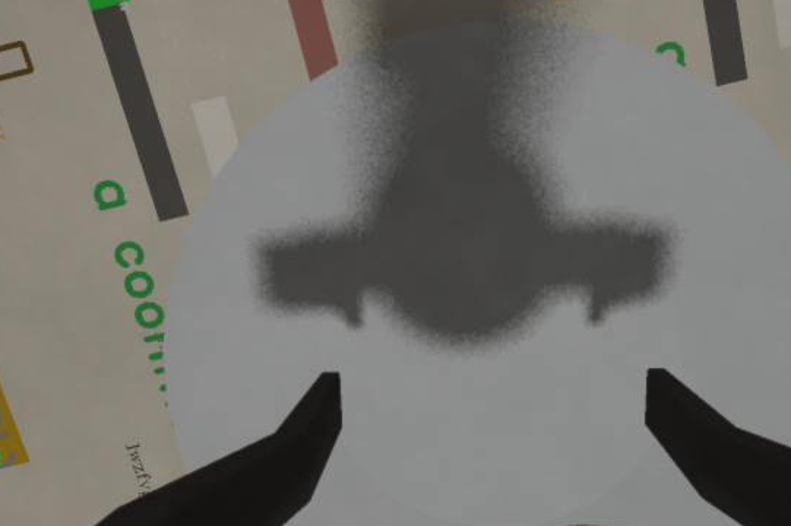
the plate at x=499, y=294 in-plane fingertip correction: right 6 millimeters, up 14 millimeters
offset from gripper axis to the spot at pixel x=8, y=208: left 172 millimeters, up 46 millimeters
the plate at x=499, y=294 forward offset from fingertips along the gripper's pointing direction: 54 millimeters
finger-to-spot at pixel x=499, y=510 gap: 90 millimeters
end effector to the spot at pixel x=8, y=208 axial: 56 millimeters
